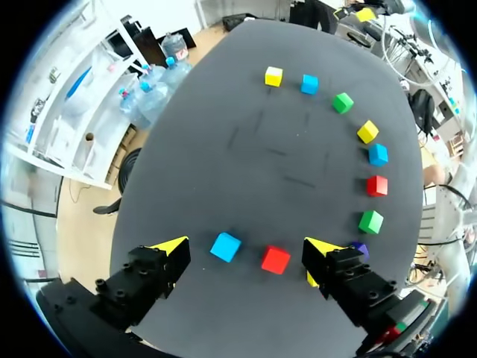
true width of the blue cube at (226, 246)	3.0 cm
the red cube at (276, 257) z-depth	18.5 cm
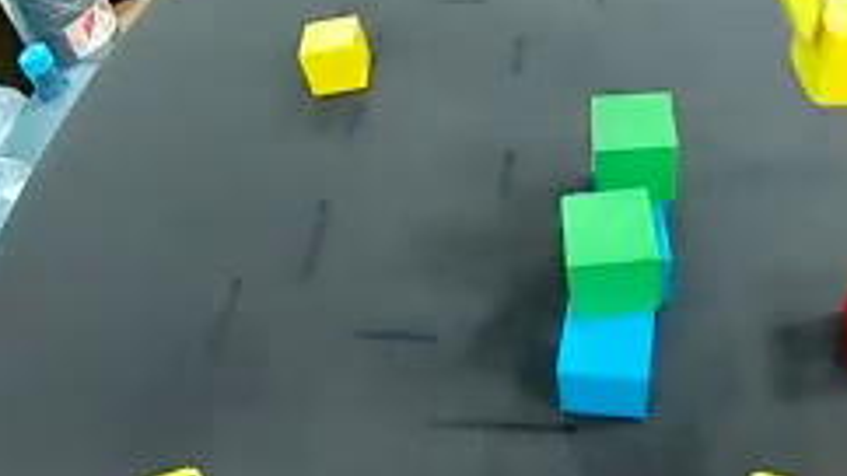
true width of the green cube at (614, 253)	3.0 cm
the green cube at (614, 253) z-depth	22.4 cm
